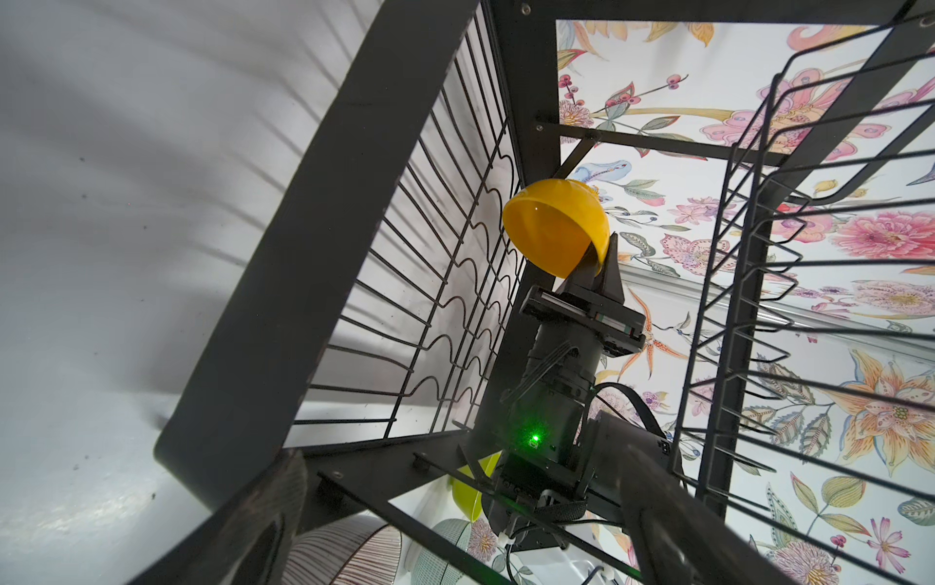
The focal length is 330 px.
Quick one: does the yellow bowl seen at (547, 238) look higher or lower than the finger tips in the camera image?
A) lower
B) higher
B)

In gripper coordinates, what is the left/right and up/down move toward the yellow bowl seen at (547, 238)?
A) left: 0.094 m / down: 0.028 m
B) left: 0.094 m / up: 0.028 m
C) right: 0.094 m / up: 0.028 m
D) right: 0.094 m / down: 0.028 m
D)

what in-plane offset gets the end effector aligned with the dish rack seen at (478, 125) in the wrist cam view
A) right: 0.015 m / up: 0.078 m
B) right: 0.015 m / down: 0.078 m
A)

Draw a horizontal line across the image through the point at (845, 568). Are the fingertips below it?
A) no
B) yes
A)

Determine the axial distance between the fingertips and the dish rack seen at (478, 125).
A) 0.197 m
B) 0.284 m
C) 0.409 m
A)

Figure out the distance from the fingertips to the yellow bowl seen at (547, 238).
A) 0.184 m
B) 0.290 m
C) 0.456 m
B)

